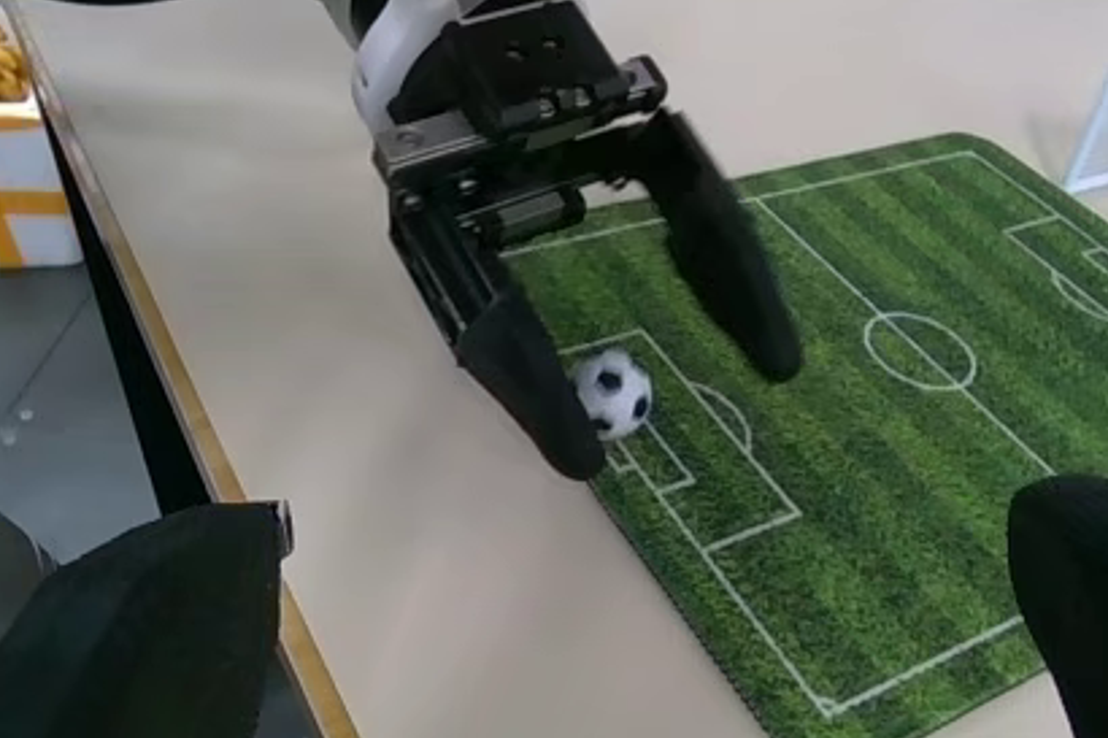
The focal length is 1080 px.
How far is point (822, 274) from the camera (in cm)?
35.1
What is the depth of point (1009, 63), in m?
0.49
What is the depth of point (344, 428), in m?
0.28
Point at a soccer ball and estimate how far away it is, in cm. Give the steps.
Position in the image: (612, 385)
Opposite edges: (598, 354), (636, 431)
Size in pixels = sqrt((636 - 598)**2 + (431 - 354)**2) = 86 px
Real size ~ 2.2 cm
Depth = focal length * real size / size in pixels = 1080 * 2.2 / 86 = 27.6 cm
